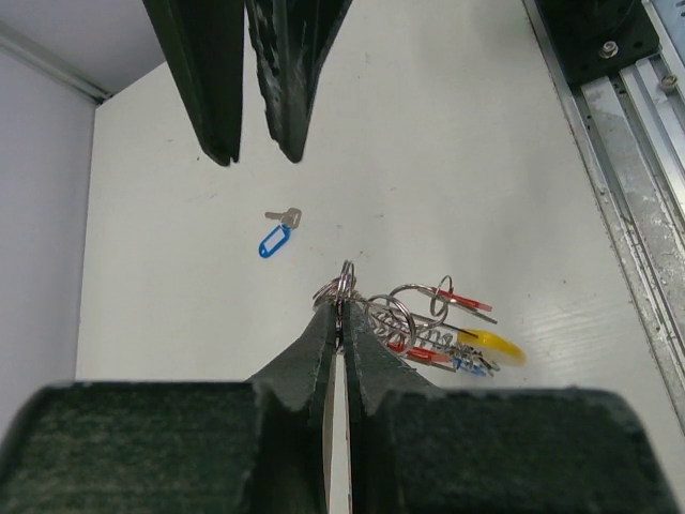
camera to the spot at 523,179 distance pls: 37.2 cm
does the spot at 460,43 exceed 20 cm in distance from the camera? Yes
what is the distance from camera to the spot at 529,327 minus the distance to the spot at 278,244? -14.1 cm
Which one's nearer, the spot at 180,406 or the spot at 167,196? The spot at 180,406
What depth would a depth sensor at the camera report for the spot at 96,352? 60.0 cm
